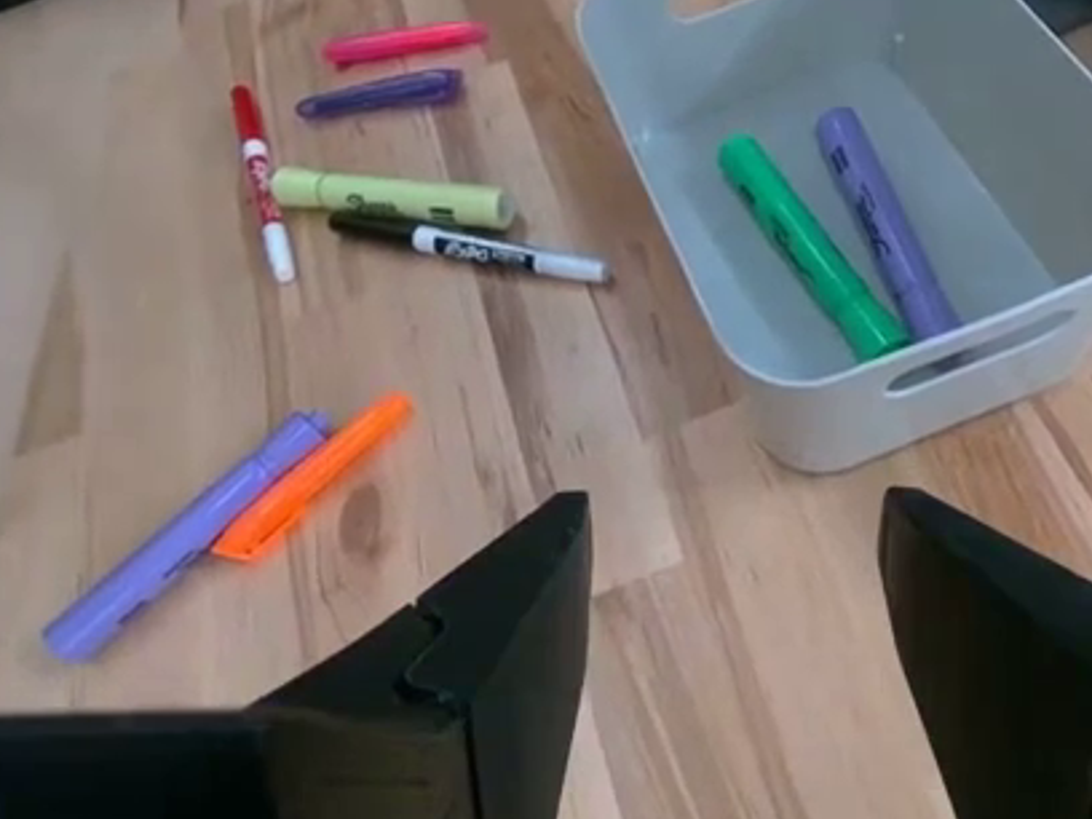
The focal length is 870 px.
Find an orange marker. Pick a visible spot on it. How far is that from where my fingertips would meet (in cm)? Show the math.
Where the fingertips would meet: at (746, 523), depth ≈ 10.9 cm
Orange marker: at (268, 517), depth ≈ 32.2 cm
Forward = object depth − fingertip depth = 32.2 − 10.9 = 21.3 cm
Right of the fingertips ≈ -15.7 cm
Down from the fingertips ≈ 3.4 cm
Total distance = √(forward² + right² + down²) = √(21.3² + (-15.7)² + 3.4²) = 26.7 cm
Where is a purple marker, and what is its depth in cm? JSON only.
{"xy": [86, 627], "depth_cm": 30.6}
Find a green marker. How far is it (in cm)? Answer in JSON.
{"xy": [871, 325], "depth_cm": 30.6}
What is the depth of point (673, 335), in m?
0.342
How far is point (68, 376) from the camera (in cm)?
38.7
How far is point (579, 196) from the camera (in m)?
0.386
